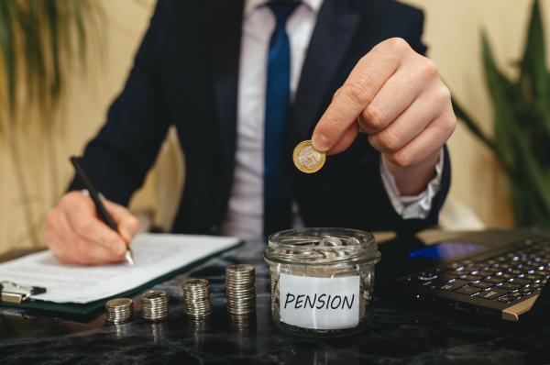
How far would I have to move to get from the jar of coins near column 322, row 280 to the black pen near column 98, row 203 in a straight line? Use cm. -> Around 31.8 centimeters.
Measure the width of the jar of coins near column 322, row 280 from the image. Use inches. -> Around 2.9 inches.
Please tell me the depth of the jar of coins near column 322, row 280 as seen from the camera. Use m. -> Around 0.506 meters.
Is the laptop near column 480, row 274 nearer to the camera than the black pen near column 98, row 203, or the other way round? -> The laptop.
